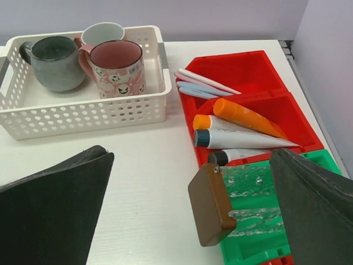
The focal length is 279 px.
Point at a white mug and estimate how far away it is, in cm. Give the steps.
Position in the image: (104, 32)
Endpoints: (74, 40), (123, 27)
Apparent span = √((123 - 74)² + (40 - 27)²) = 51 px
True span ≈ 10.1 cm
Depth = focal length · true span / apparent span = 279 · 10.1 / 51 = 55.3 cm
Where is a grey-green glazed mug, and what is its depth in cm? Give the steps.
Position in the image: (55, 64)
Endpoints: (45, 38), (60, 92)
Apparent span = √((60 - 45)² + (92 - 38)²) = 56 px
True span ≈ 10.7 cm
Depth = focal length · true span / apparent span = 279 · 10.7 / 56 = 53.3 cm
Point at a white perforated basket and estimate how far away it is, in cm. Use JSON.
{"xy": [79, 116], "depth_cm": 46.2}
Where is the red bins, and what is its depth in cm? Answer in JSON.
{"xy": [247, 61], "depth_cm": 55.7}
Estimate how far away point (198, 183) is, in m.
0.334
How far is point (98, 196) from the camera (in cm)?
13.1
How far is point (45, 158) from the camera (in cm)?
46.3
